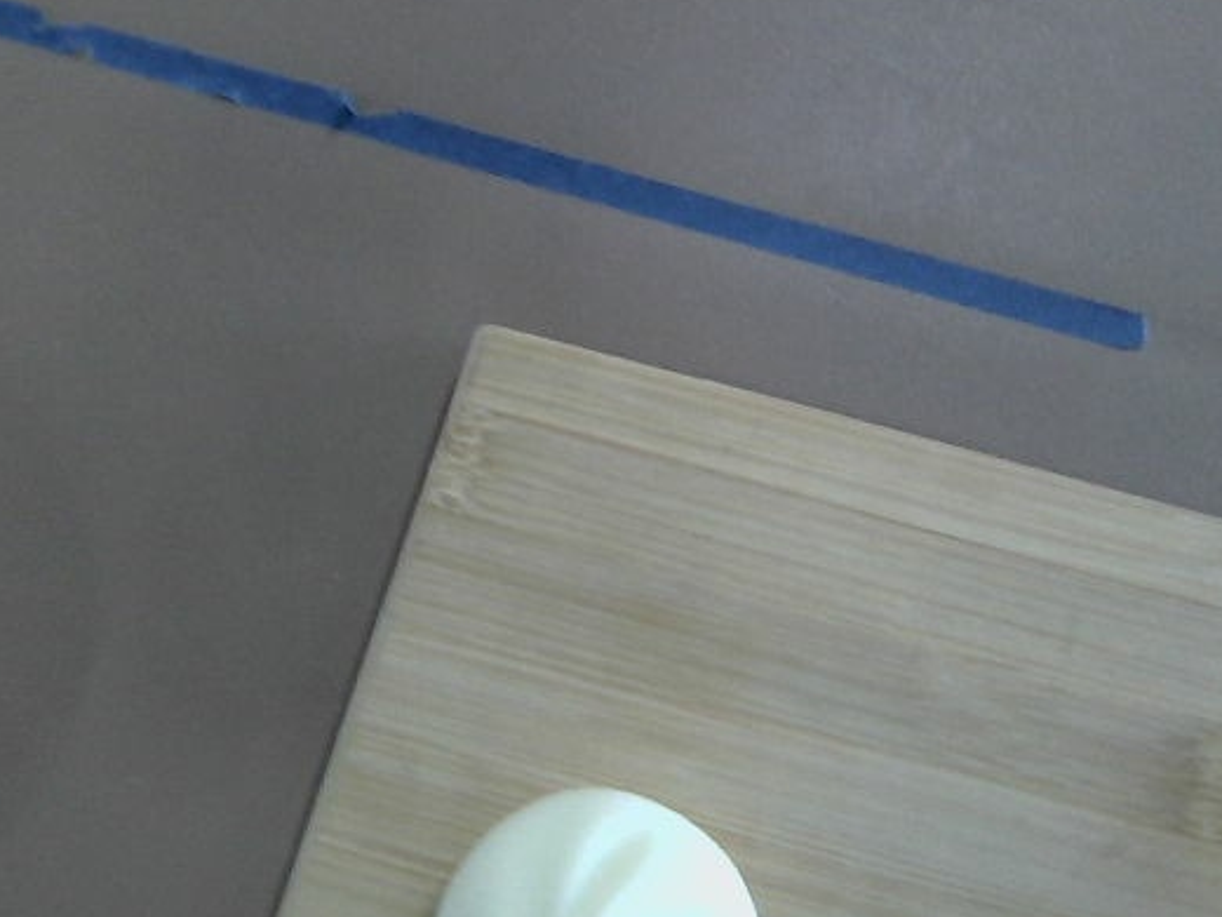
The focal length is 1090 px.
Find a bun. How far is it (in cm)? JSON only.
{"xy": [598, 906], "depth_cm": 18.1}
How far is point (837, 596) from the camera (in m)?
0.221
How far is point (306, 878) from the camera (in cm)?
20.6
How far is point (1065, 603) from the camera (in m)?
0.222
